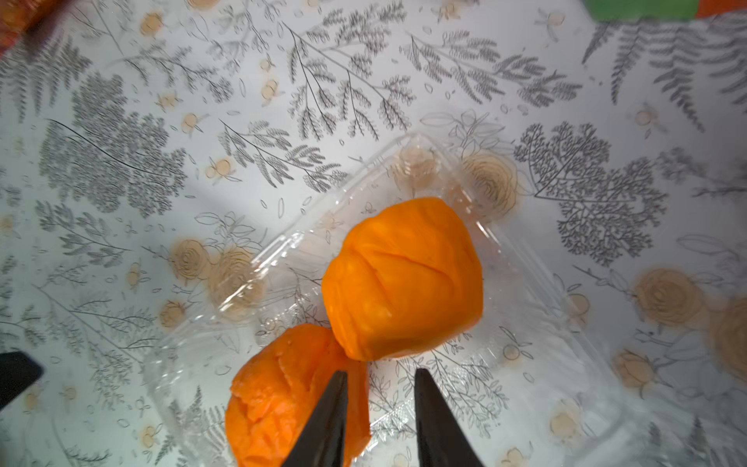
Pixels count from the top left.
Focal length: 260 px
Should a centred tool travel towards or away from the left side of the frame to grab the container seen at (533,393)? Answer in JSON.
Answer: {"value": "away from"}
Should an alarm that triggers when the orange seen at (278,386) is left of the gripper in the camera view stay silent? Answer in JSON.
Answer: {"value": "no"}
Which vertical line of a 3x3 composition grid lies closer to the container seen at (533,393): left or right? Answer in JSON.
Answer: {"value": "right"}
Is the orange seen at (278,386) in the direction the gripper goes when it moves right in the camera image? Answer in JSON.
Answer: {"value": "no"}
